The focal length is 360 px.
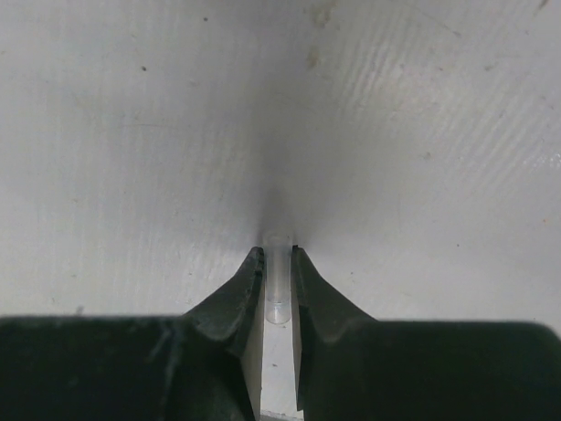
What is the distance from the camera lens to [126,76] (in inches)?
4.88

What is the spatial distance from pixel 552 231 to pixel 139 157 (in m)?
0.168

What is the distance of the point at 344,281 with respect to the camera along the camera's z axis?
160 mm

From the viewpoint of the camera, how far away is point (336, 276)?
15.9cm

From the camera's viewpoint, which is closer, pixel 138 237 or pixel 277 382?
pixel 138 237

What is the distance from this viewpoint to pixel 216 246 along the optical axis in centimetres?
15.5

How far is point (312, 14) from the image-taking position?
112 mm

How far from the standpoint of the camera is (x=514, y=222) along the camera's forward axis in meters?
0.142

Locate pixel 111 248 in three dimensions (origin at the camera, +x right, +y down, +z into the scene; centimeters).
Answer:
(-7.6, 1.7, 15.9)

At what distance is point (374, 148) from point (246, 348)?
9.1 cm

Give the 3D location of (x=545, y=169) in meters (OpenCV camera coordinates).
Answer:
(0.099, -0.015, 0.131)

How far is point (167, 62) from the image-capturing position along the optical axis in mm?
121

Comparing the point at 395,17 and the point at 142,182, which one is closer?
the point at 395,17

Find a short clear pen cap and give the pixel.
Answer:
[278, 276]

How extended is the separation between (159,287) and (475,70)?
0.512 ft

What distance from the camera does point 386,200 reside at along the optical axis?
0.460ft

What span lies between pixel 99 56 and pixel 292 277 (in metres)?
0.102

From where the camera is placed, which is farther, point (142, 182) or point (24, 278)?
point (24, 278)
